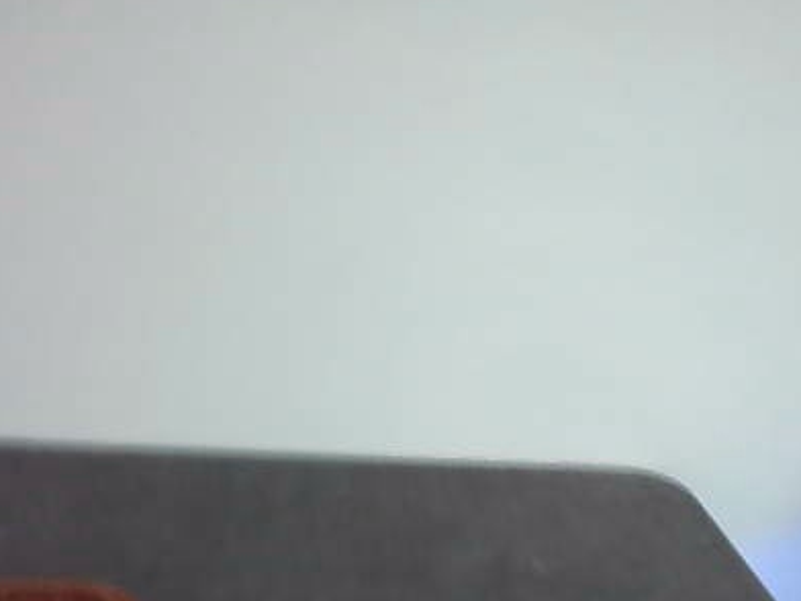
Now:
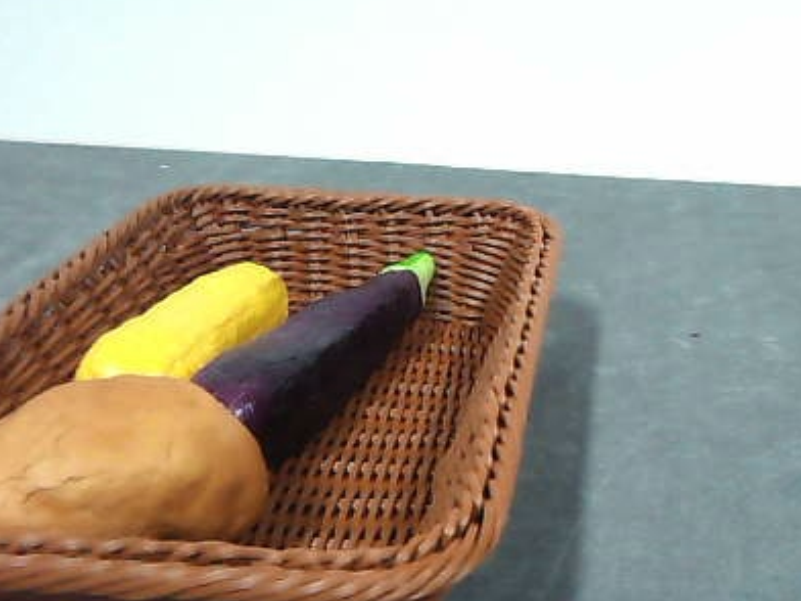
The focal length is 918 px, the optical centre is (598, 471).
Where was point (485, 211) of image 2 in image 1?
[61, 594]
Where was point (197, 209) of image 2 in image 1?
out of view
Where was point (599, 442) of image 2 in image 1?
out of view
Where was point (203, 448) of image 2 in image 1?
out of view
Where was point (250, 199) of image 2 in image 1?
out of view
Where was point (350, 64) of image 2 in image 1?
out of view
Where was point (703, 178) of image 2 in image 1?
[311, 454]
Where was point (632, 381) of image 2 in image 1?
out of view
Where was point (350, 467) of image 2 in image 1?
out of view
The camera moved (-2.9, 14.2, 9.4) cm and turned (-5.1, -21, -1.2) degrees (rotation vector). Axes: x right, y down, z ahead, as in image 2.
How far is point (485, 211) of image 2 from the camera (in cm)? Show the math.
Same point in image 1: (61, 594)
Lens distortion: small
Corrected for the turn = (61, 594) rotated by (5.1, 21, 1.2) degrees = (448, 494)
Shift in y = 494 - 211 = 283 px
Pixels from centre = 494 - 471 = 23 px
Depth = (focal length * move down - pixels from centre * move ahead) / shift = (918 * 14.2 - 23 * 9.4) / 283 = (13035.6 - 216.2) / 283 = 12819.4 / 283 = 45.3 cm
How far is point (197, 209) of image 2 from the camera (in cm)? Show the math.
Same point in image 1: out of view, so can't triangulate
Depth by eye ~ 44.4 cm
